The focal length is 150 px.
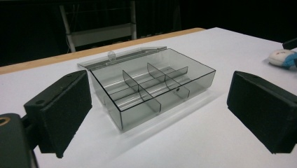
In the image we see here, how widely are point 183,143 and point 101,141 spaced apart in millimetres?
107

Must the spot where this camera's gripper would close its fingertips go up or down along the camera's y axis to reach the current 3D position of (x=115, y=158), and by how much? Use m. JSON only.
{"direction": "down", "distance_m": 0.093}

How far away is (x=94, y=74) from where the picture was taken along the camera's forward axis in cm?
24.8

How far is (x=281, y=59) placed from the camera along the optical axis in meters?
0.357

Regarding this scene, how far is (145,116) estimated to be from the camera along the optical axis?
0.704 feet

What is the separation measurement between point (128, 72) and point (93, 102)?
92 mm

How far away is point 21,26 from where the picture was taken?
4.644 feet

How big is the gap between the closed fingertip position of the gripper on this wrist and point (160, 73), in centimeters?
19.7

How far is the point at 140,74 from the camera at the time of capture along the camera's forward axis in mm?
327

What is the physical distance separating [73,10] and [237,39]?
1.698m

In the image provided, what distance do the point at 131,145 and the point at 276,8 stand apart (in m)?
1.077

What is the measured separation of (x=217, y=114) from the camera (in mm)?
240

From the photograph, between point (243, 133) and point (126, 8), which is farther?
point (126, 8)

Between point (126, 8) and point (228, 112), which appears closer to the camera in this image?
point (228, 112)

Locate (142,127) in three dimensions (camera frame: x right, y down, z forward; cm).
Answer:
(-0.9, 6.3, 21.8)

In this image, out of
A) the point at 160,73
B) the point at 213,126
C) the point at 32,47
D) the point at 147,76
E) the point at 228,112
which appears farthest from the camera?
the point at 32,47

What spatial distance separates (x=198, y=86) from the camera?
258 mm

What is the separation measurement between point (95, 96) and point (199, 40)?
423 millimetres

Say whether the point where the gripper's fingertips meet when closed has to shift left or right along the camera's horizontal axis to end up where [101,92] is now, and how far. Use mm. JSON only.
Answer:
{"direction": "left", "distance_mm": 78}

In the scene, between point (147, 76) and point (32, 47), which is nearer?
point (147, 76)

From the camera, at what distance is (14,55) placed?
152.6 centimetres

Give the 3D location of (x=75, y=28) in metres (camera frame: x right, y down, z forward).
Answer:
(-0.820, -0.631, 1.708)

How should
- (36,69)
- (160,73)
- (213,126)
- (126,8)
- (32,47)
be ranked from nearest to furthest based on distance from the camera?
(213,126) < (160,73) < (36,69) < (32,47) < (126,8)

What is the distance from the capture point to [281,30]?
2.667ft

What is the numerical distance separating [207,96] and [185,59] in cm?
8.7

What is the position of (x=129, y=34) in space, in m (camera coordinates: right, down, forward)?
(-0.250, -0.640, 1.965)

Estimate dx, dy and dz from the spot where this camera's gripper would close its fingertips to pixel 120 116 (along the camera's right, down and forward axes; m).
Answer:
(-0.038, 0.044, 0.076)
